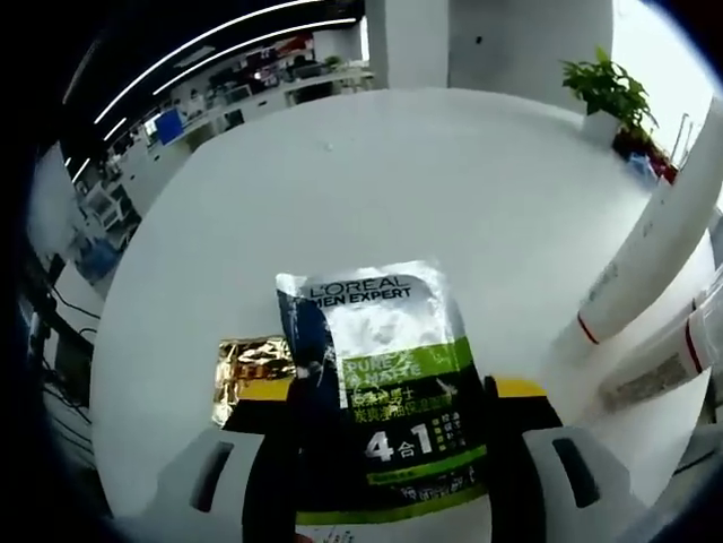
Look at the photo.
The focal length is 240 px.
1. camera to point 519,319 distance pls
[A] 0.612 m
[B] 0.069 m
[C] 0.142 m
[D] 0.295 m
C
2. Give the depth of point 566,210 relative to the camera.
[A] 0.217 m
[B] 0.063 m
[C] 0.117 m
[D] 0.402 m
A
3. Which is closer to the camera if you compare point 193,291 and point 566,318?
[A] point 193,291
[B] point 566,318
B
